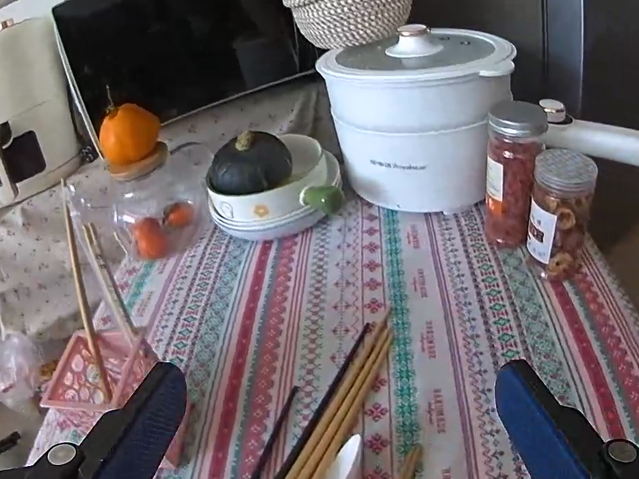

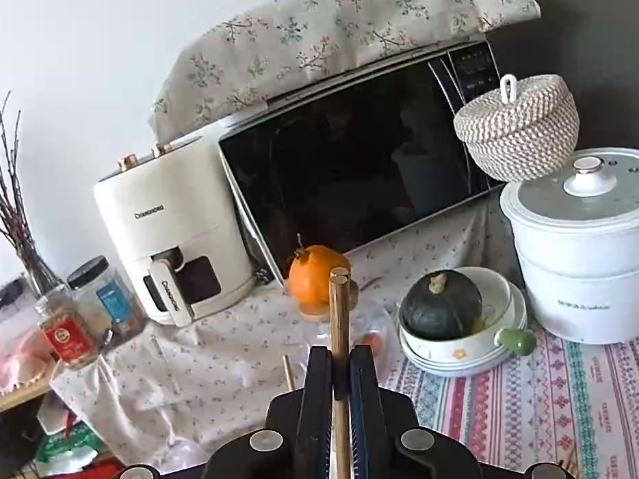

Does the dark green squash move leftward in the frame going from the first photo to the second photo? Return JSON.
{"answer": "no"}
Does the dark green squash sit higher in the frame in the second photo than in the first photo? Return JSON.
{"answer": "no"}
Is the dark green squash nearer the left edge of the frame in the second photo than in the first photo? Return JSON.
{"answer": "no"}
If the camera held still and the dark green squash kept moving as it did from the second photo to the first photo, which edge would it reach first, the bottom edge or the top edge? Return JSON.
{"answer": "the top edge"}
